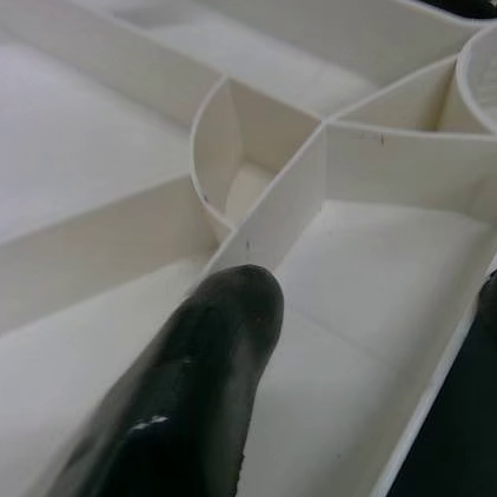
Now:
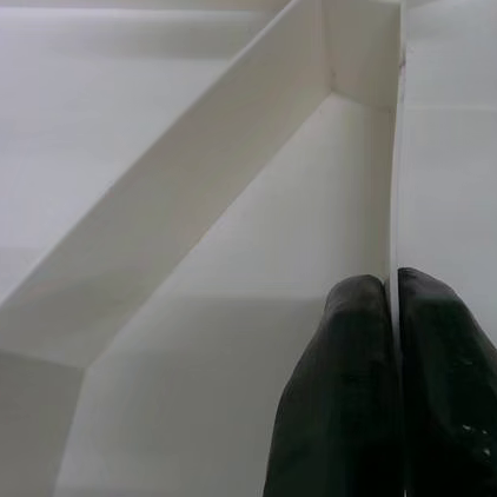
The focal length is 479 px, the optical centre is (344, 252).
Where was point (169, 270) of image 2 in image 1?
out of view
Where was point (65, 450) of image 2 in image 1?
out of view
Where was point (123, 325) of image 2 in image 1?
out of view
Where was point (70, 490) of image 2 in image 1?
out of view
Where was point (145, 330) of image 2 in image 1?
out of view
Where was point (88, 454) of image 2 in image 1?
out of view
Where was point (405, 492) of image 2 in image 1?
on the gripper
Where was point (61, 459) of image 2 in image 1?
out of view
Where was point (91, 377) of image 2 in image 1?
out of view
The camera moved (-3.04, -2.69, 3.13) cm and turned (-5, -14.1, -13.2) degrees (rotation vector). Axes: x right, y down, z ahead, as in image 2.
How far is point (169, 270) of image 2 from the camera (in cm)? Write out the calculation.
Match in image 1: out of view, so can't triangulate
Estimated depth ≈ 12.5 cm
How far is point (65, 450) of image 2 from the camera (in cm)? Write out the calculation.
Match in image 1: out of view, so can't triangulate
Estimated depth ≈ 11.9 cm
